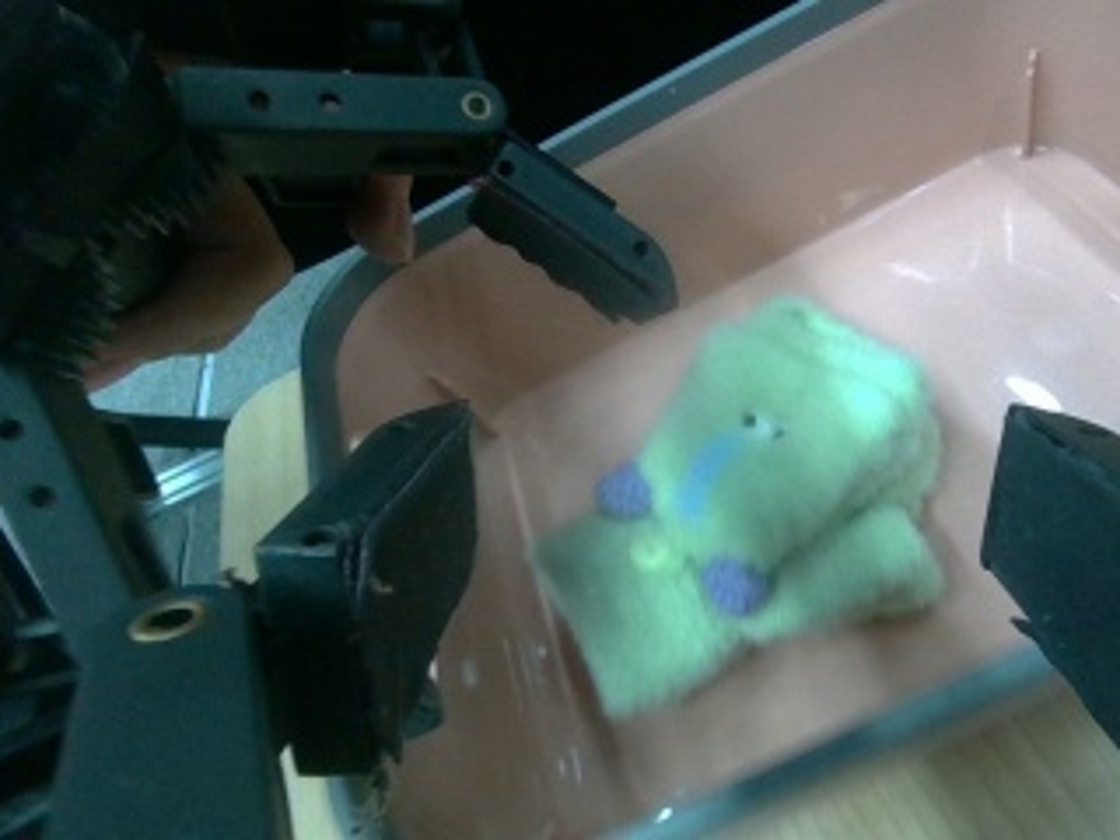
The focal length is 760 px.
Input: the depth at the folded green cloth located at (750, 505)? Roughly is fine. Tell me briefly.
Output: Looks like 195 mm.
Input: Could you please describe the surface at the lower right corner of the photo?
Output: It is a light, wood-grained surface.
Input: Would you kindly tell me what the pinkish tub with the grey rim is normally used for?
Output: It is normally used for holding or storing things.
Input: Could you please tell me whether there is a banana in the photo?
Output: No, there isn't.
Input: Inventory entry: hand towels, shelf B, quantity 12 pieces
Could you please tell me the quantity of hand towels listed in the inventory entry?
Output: 12 pieces
